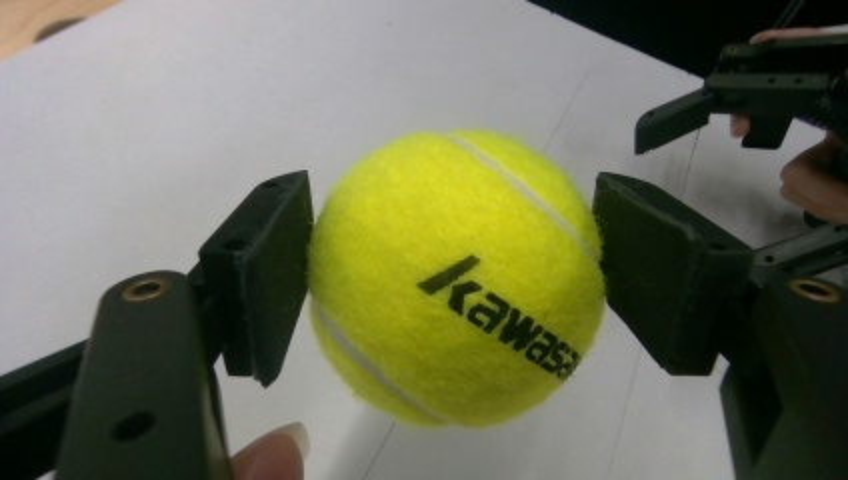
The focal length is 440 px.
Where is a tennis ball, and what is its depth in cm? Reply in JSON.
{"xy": [457, 279], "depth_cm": 7.6}
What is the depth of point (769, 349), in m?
0.061
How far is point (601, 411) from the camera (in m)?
0.204
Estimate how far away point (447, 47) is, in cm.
33.0
